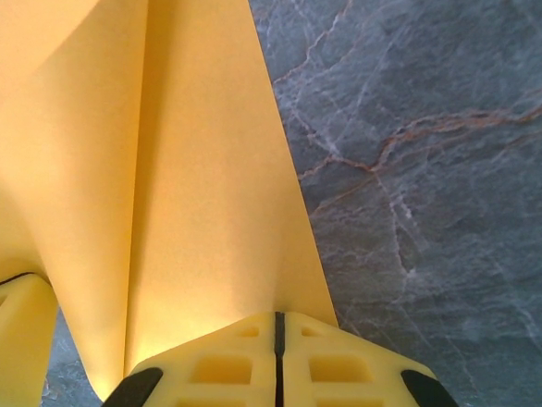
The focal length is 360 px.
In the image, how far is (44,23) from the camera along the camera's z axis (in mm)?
87

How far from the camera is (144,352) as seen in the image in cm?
12.1

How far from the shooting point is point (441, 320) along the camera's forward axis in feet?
0.24

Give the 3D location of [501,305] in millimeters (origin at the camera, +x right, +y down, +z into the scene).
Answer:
(44, 20, 68)

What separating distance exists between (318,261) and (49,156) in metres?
0.07

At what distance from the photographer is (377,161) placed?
0.07 metres

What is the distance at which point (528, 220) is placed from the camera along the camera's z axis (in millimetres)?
61

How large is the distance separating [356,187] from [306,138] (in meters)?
0.01

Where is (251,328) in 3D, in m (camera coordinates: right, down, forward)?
(-0.004, 0.028, 0.081)

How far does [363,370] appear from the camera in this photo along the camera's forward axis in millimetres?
67

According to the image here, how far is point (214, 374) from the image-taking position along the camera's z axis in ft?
0.23

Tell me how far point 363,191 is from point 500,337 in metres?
0.04

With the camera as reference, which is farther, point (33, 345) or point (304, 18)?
point (33, 345)

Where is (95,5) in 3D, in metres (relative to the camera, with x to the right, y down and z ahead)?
(-0.037, -0.042, 0.076)

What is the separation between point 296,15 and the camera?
65 mm

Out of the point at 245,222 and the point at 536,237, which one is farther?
the point at 245,222

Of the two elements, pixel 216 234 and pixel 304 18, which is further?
pixel 216 234

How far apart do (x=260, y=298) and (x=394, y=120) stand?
0.05m

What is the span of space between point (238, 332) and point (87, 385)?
111mm

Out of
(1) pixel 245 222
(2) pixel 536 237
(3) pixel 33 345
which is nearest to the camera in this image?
(2) pixel 536 237

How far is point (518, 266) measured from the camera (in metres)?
0.06

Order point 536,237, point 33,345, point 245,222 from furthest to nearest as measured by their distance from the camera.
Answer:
point 33,345
point 245,222
point 536,237

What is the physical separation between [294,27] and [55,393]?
187 millimetres
